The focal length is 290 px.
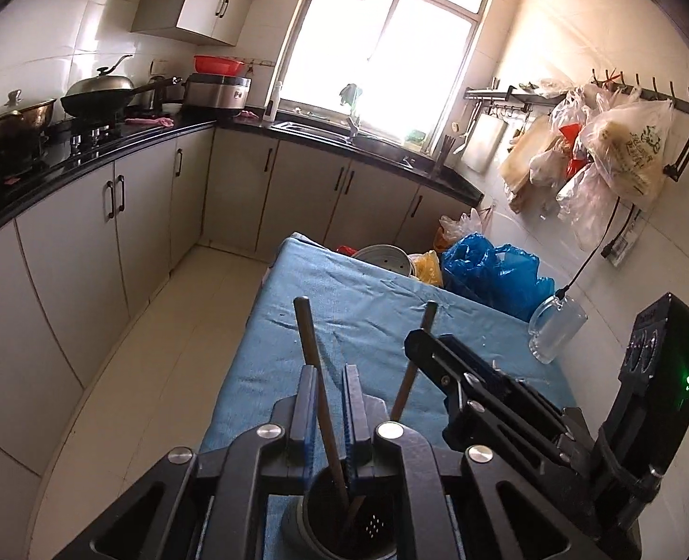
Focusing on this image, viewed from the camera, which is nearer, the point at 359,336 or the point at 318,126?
the point at 359,336

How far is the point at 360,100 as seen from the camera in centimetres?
149.5

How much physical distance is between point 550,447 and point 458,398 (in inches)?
1.99

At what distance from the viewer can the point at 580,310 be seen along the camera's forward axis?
495mm

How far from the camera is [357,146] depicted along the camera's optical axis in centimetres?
140.5

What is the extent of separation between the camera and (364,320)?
45.4 cm

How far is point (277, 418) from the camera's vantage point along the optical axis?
0.082 meters

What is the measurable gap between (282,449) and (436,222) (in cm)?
155.1

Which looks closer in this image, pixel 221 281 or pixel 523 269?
pixel 523 269

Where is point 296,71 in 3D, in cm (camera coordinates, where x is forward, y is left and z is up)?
(158.3, 30.3, 141.8)

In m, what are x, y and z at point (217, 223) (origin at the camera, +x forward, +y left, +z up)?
(1.544, 0.725, 0.333)

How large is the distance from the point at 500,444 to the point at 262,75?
2084mm

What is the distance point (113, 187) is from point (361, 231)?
1193 mm

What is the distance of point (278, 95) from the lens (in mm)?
1438

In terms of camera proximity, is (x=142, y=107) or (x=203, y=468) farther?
(x=142, y=107)

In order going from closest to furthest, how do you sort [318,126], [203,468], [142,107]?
[203,468]
[142,107]
[318,126]

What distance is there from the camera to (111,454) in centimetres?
58.9

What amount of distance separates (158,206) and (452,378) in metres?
1.225

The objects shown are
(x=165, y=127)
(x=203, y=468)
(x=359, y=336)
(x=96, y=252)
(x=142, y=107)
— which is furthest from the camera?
(x=142, y=107)

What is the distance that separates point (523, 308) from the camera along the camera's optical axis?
2.468 feet

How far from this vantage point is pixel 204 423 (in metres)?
0.835

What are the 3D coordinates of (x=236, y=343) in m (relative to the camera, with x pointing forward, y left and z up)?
(1.157, 0.456, -0.264)

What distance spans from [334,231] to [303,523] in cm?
148.2
